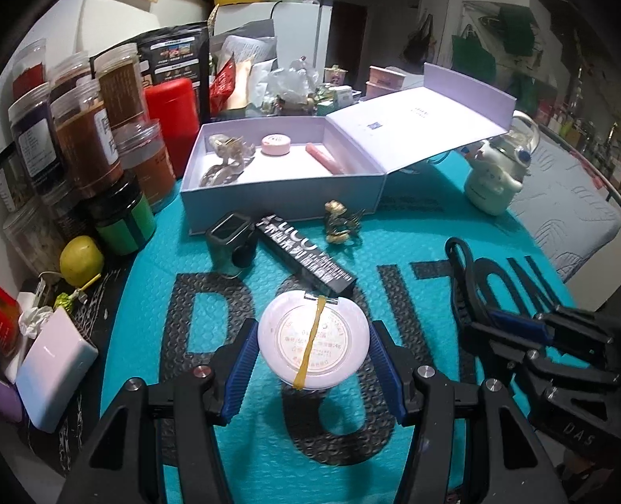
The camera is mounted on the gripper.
Along the viewing direction, how far away is the round white compact at [313, 341], in centimeters? Tell me briefly.
About 10.9 cm from the camera.
What's the z-distance of the open box at [281, 187] from the camera, in centimeters? Tell me briefly.
23.7 cm.
Need to know if the point at [328, 402] is further from the camera than the point at [283, 333].
yep
i need the depth for the point at [137, 95]
I need it in centimeters. Tell me briefly.
18.8 cm or so.
